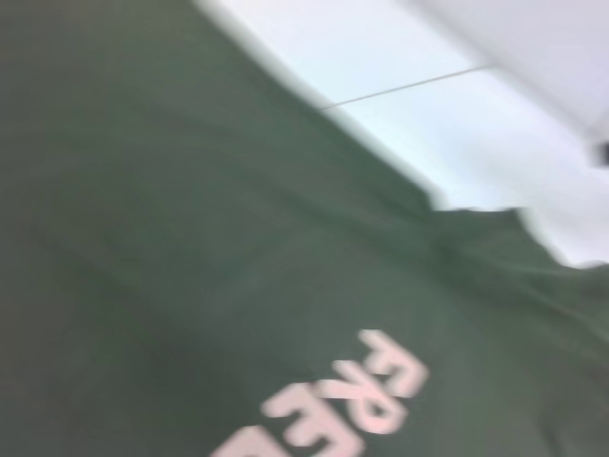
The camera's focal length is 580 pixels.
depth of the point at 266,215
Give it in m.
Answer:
0.442 m
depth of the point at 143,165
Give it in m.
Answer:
0.435 m
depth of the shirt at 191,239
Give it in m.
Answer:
0.398 m
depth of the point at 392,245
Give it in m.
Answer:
0.464 m
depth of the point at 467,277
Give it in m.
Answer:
0.461 m
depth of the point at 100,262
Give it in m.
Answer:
0.358 m
